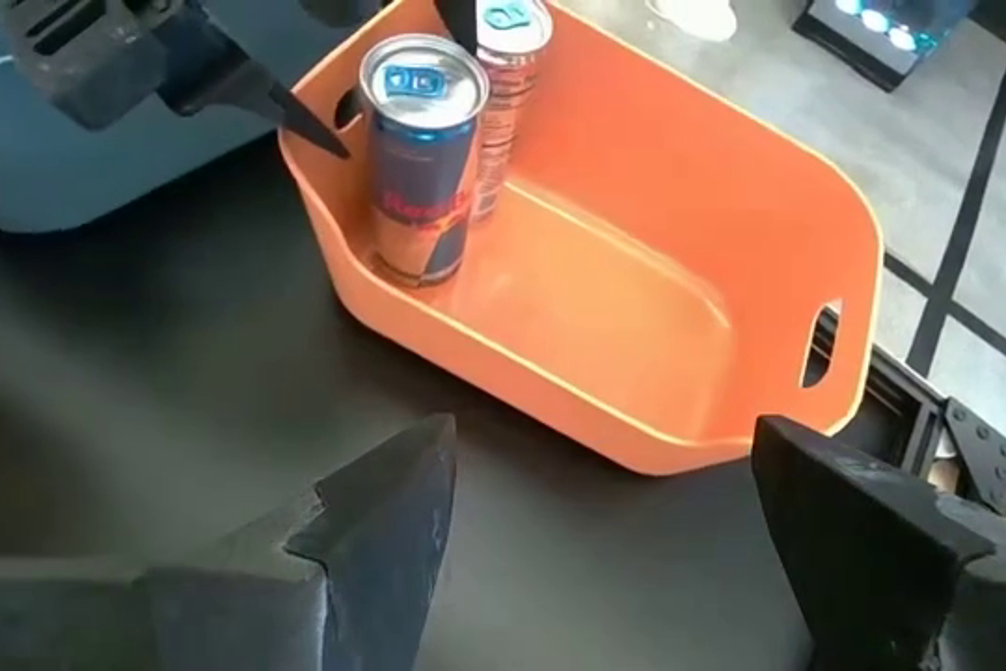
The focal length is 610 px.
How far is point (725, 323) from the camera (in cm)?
41.2
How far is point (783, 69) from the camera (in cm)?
216.5
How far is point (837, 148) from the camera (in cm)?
203.0
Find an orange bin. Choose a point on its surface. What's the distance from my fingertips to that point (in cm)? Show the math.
Where the fingertips would meet: pixel (607, 441), depth: about 10.9 cm
Orange bin: pixel (688, 336), depth: about 40.3 cm
Ahead = object depth - fingertip depth = 40.3 - 10.9 = 29.4 cm
Right of the fingertips: about 8.2 cm
Down from the fingertips: about -1.9 cm
Total distance = sqrt(ahead^2 + right^2 + down^2) = sqrt(29.4^2 + 8.2^2 + (-1.9)^2) = 30.6 cm
